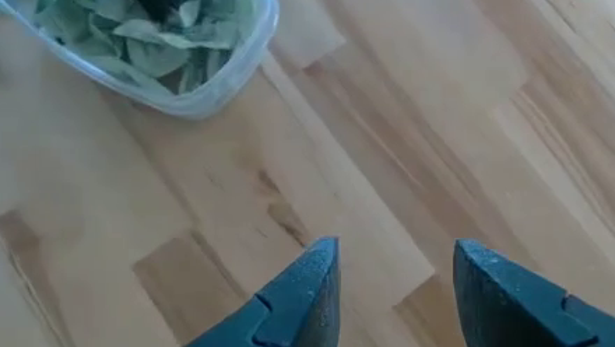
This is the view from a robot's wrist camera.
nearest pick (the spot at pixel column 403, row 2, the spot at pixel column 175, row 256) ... spot at pixel column 175, row 256
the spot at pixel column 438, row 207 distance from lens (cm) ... 26
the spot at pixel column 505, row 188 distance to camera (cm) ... 26
